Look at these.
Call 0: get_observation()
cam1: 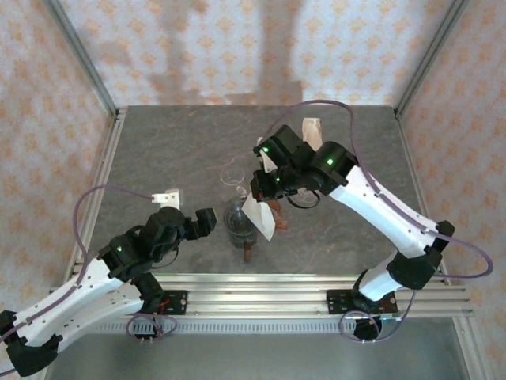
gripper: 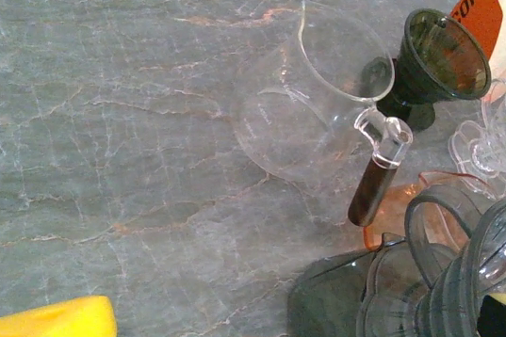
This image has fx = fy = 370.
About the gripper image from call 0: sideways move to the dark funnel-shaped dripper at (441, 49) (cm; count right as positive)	15
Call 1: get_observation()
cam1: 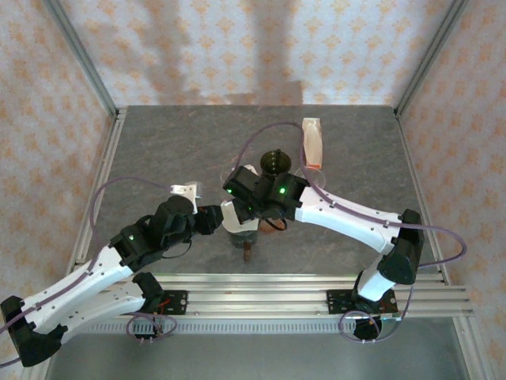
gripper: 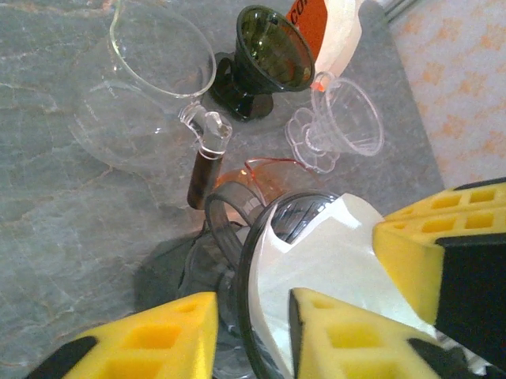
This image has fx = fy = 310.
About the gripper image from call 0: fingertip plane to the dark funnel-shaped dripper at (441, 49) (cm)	34
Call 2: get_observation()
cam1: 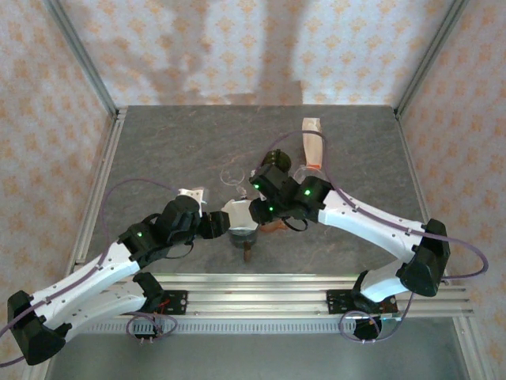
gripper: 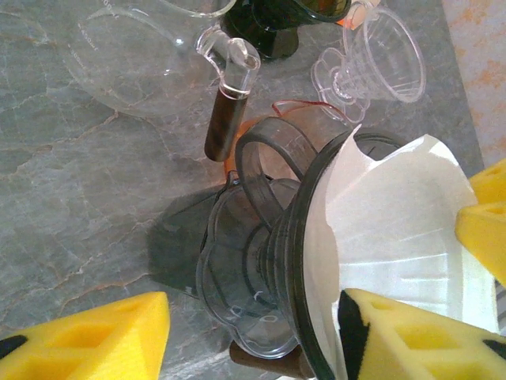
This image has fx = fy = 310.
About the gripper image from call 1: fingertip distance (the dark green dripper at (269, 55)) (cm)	35
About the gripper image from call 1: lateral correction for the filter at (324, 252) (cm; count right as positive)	3
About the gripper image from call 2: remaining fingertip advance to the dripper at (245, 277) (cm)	5
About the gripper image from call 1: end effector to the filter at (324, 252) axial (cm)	4
